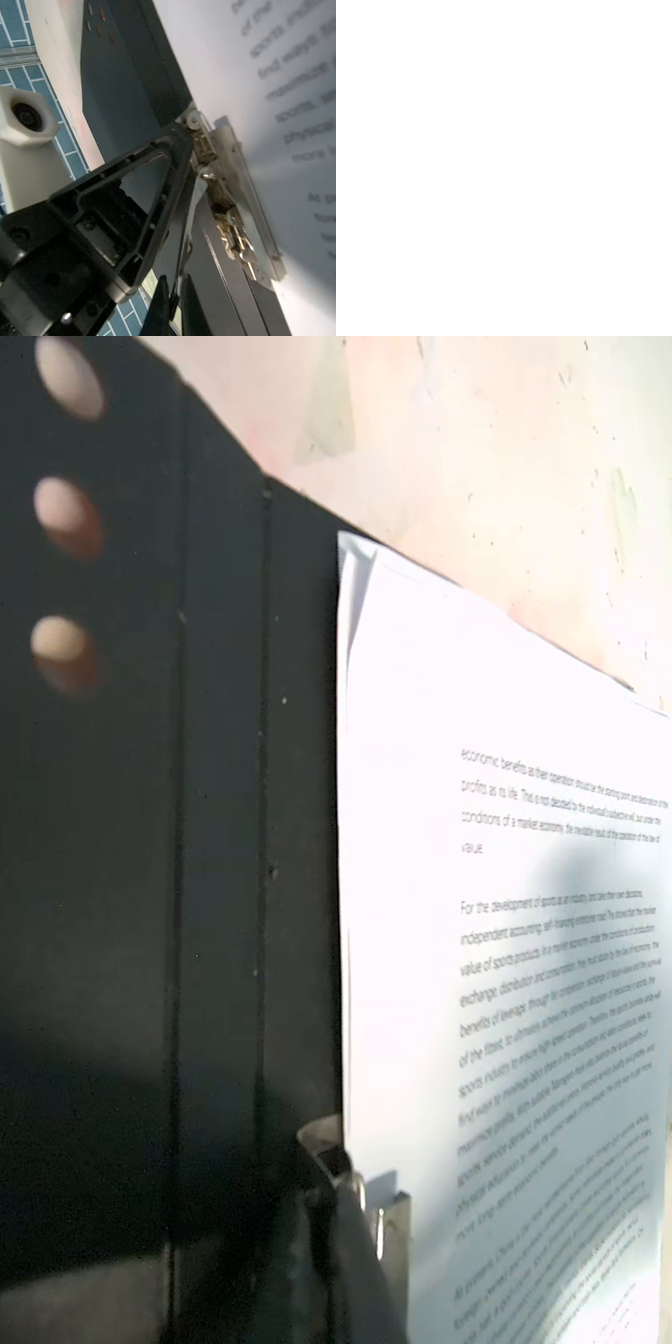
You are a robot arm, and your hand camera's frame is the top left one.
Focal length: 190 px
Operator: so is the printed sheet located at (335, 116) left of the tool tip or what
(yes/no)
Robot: No
